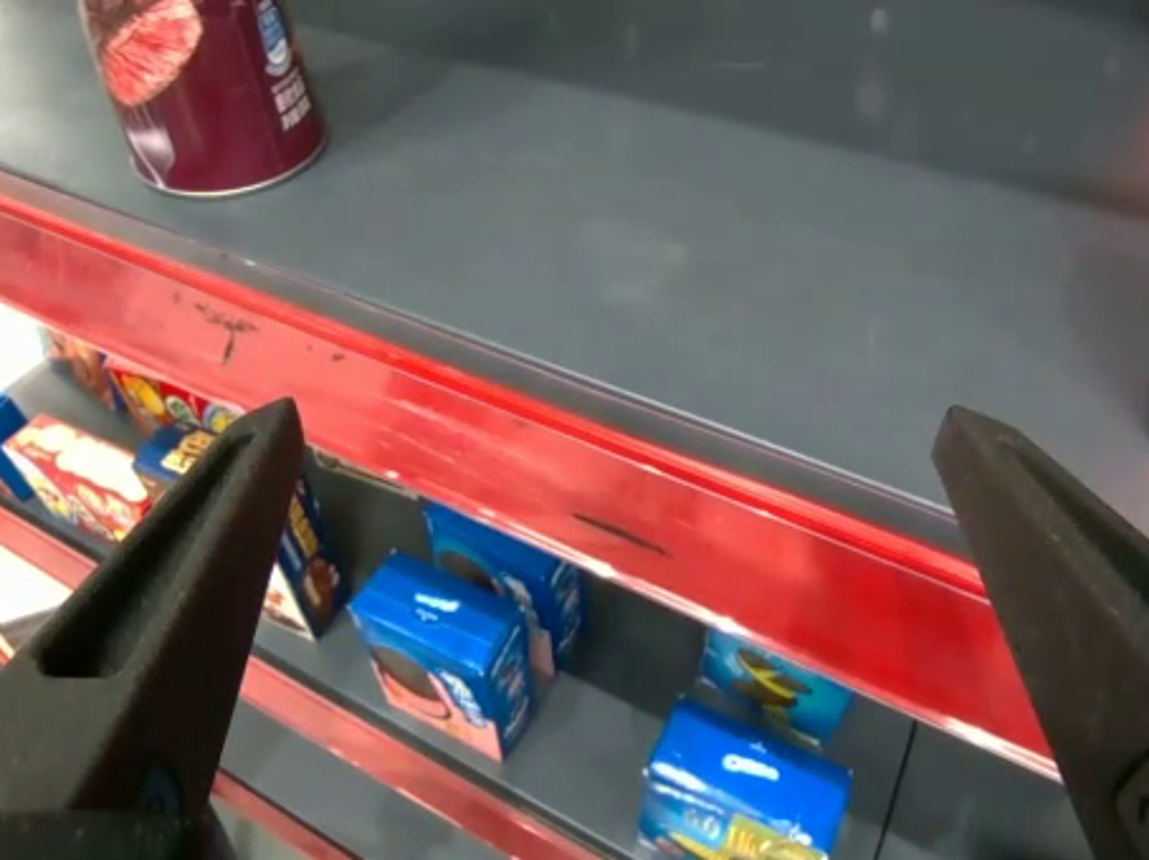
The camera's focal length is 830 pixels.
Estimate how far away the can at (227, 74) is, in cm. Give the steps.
True size ≈ 5.8 cm
Opposite edges: (117, 111), (297, 51)
Size in pixels = √((297 - 117)² + (111 - 51)²) = 190 px
Depth = focal length · true size / size in pixels = 830 · 5.8 / 190 = 25.3 cm
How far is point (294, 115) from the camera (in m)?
0.270
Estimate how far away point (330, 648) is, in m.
0.623
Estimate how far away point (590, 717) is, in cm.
57.6
